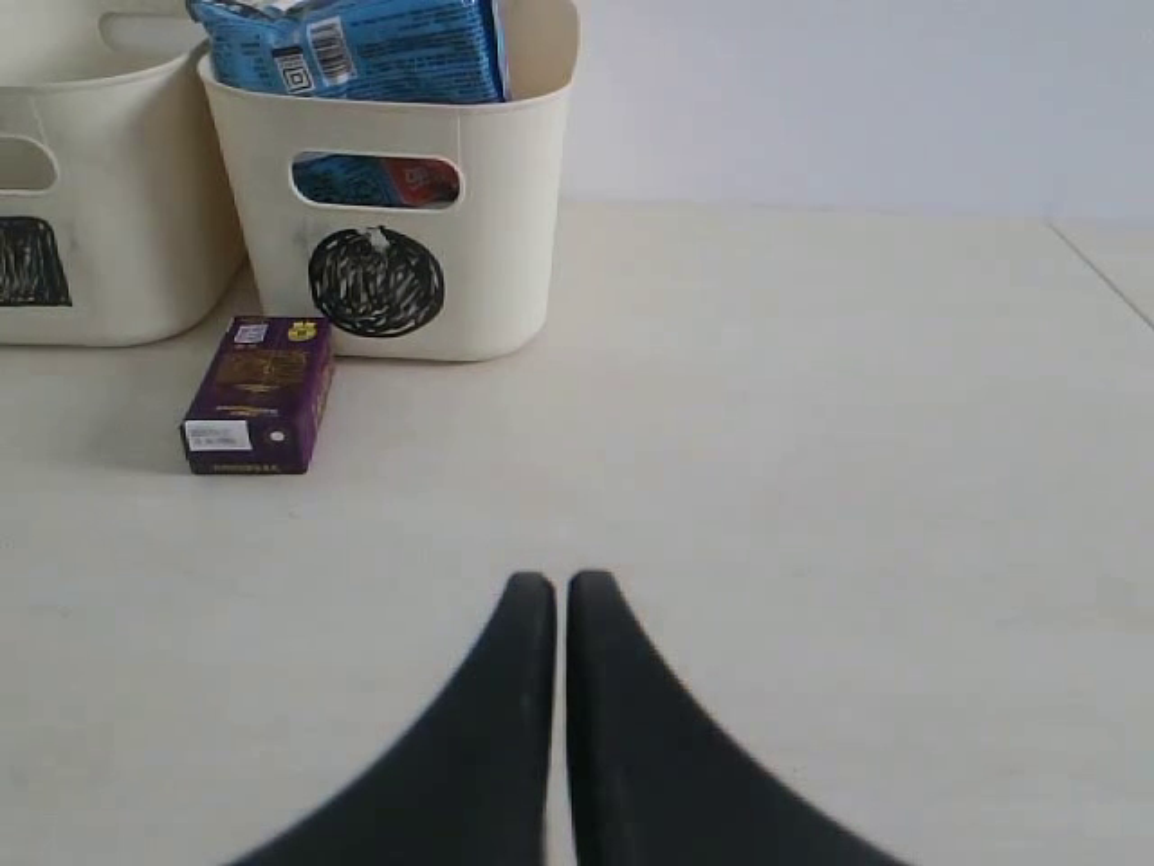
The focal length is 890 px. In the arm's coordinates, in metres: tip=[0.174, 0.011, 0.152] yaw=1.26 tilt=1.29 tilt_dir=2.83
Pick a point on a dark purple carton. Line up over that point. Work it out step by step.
Dark purple carton: pixel (255, 415)
Going straight down, the gripper lands: below the image
Error right in the image ≈ -0.132 m
Error up in the image ≈ 0.227 m
Image right, in the arm's axes = (cos(yaw), sin(yaw)) = (cos(1.26), sin(1.26)) = (0.306, 0.952)
Image up, in the arm's axes = (-sin(yaw), cos(yaw)) = (-0.952, 0.306)
Move = error right * image right + error up * image up = -0.132 * (0.306, 0.952) + 0.227 * (-0.952, 0.306) = (-0.256, -0.056) m
Goal = tip + move = (0.174, 0.011) + (-0.256, -0.056) = (-0.082, -0.045) m
Length of the move = sqrt((-0.256)^2 + (-0.056)^2) = 0.262 m
Lined up before moving (within 0.02 m)? 0.262 >= 0.02, so no
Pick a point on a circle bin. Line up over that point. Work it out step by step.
Circle bin: pixel (455, 278)
Going straight down, the gripper lands: below the image
Error right in the image ≈ -0.054 m
Error up in the image ≈ 0.311 m
Image right, in the arm's axes = (cos(yaw), sin(yaw)) = (cos(1.26), sin(1.26)) = (0.306, 0.952)
Image up, in the arm's axes = (-sin(yaw), cos(yaw)) = (-0.952, 0.306)
Move = error right * image right + error up * image up = -0.054 * (0.306, 0.952) + 0.311 * (-0.952, 0.306) = (-0.313, 0.044) m
Goal = tip + move = (0.174, 0.011) + (-0.313, 0.044) = (-0.139, 0.055) m
Length of the move = sqrt((-0.313)^2 + 0.044^2) = 0.316 m
Lined up before moving (within 0.02 m)? 0.316 >= 0.02, so no
